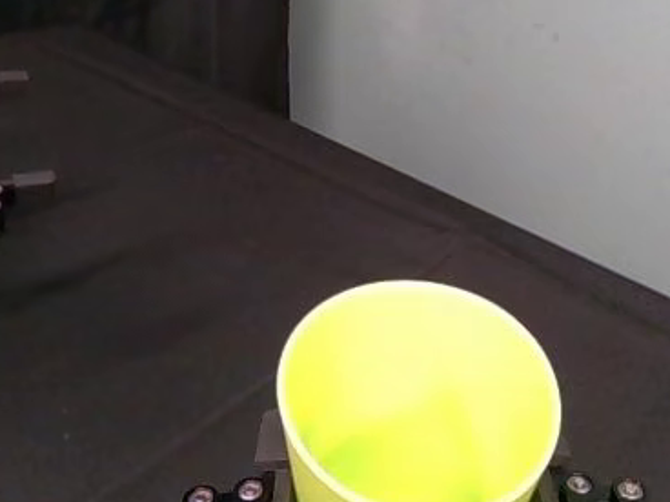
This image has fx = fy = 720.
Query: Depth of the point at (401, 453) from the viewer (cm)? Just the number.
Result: 18.9
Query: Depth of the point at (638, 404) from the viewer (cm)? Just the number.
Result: 35.6
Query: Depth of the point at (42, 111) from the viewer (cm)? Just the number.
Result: 62.3
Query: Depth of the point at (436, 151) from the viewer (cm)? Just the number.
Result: 87.3
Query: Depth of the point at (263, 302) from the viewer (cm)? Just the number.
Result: 41.6
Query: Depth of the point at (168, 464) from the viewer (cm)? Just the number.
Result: 32.4
